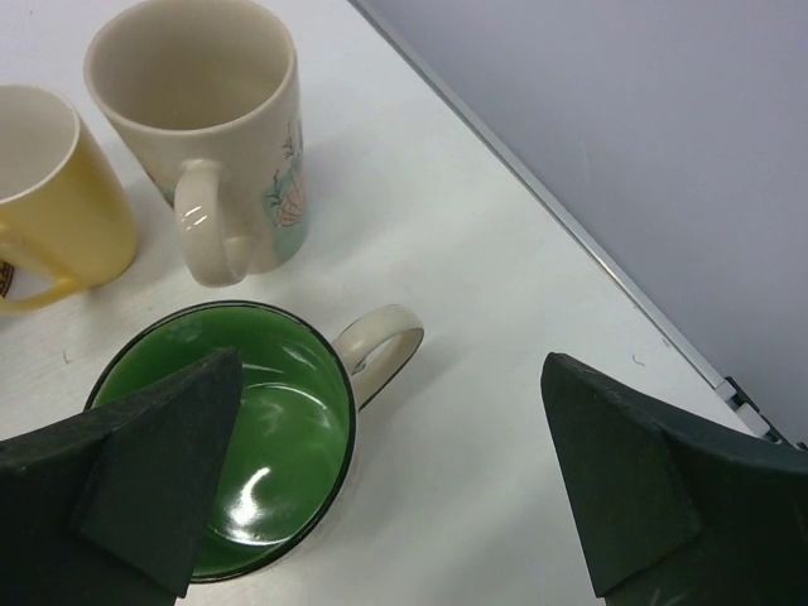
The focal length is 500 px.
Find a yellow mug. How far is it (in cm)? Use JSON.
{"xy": [68, 230], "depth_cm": 25.4}
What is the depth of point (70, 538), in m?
0.071
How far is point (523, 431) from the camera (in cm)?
29.7
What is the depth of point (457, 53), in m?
0.424
